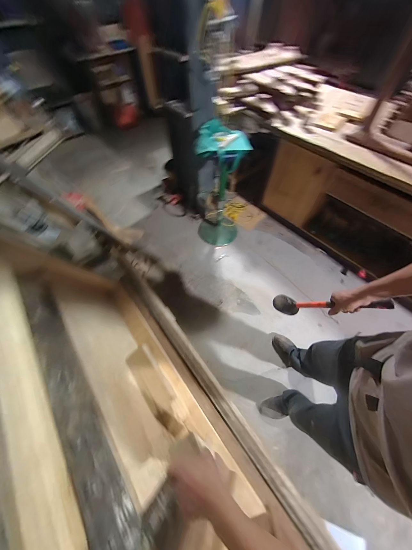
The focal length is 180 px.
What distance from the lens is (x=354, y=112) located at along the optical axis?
1.438 metres

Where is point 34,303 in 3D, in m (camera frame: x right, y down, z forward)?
(-0.614, 0.101, 0.659)

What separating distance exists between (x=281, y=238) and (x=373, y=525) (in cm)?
189.1

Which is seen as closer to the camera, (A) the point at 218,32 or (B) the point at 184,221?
(A) the point at 218,32

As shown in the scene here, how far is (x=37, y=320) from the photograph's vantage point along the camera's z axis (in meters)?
0.621

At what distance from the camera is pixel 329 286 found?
1.614 metres

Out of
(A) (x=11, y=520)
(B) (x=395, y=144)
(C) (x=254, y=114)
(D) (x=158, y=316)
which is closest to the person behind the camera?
(A) (x=11, y=520)

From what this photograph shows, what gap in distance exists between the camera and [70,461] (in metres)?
0.421

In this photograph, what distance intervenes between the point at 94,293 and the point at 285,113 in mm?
1924

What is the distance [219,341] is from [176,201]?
1627 millimetres

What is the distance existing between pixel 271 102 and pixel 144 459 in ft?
7.122

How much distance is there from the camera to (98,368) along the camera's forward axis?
65.3 centimetres

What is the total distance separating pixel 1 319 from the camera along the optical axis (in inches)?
15.66

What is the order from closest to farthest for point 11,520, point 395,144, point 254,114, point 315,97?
1. point 11,520
2. point 395,144
3. point 254,114
4. point 315,97

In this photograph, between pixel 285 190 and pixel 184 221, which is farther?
pixel 184 221

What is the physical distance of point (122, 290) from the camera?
3.414 ft

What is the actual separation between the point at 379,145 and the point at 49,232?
261.2 centimetres

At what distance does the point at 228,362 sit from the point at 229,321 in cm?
28.6

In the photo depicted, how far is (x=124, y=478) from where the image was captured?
1.541ft

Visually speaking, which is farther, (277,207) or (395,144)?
(277,207)

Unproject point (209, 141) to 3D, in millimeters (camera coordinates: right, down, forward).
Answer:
(28, -928, 1278)

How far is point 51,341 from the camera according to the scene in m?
0.602

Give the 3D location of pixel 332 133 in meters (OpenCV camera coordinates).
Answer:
(0.896, -0.995, 1.302)
